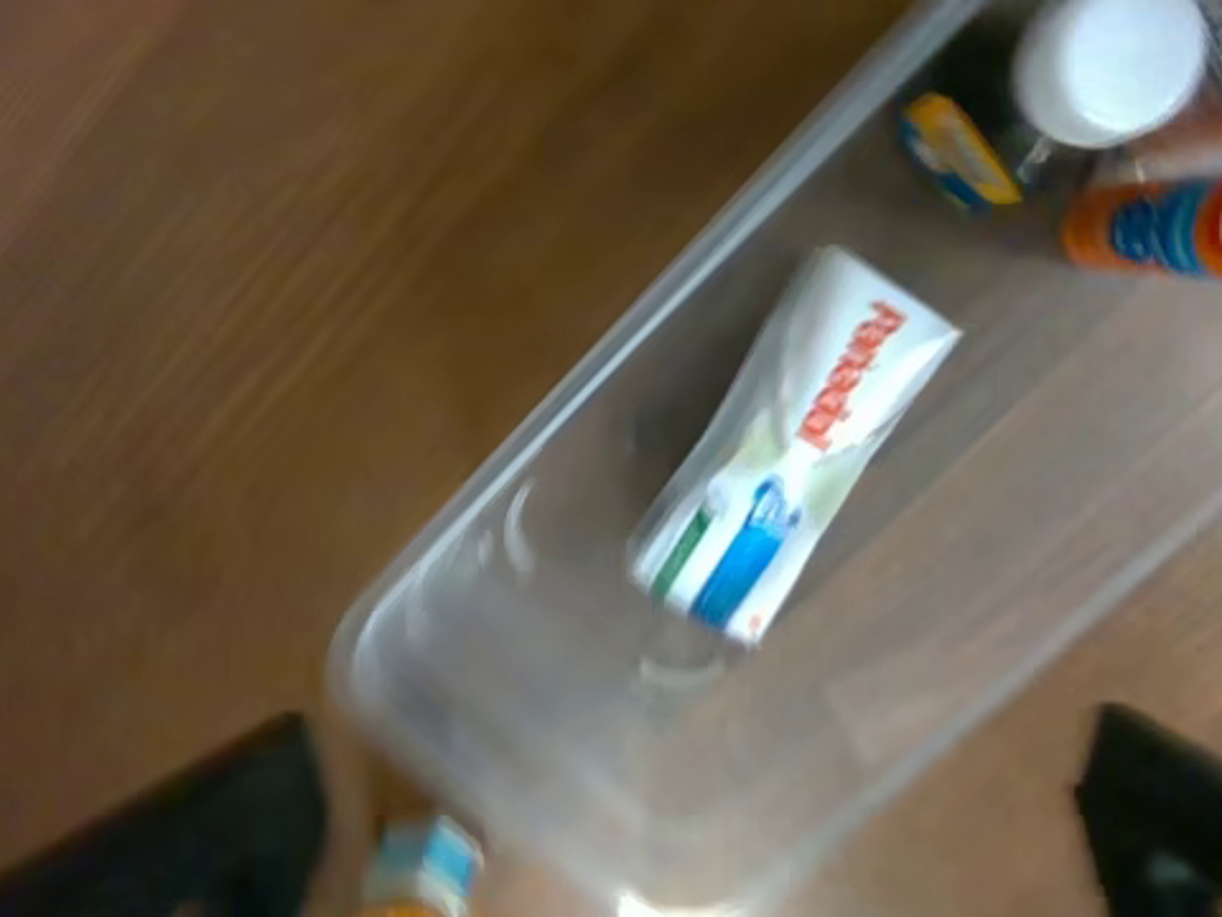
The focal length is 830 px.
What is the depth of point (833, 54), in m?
0.266
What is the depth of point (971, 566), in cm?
31.1
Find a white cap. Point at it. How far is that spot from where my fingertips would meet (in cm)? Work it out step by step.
Where the fingertips would meet: pixel (703, 753), depth ~ 9.5 cm
White cap: pixel (1111, 52), depth ~ 16.0 cm
Forward = object depth - fingertip depth = 16.0 - 9.5 = 6.5 cm
Right of the fingertips ~ 7.9 cm
Down from the fingertips ~ -11.3 cm
Total distance = sqrt(forward**2 + right**2 + down**2) = sqrt(6.5**2 + 7.9**2 + (-11.3)**2) = 15.2 cm
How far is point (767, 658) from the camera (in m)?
0.317
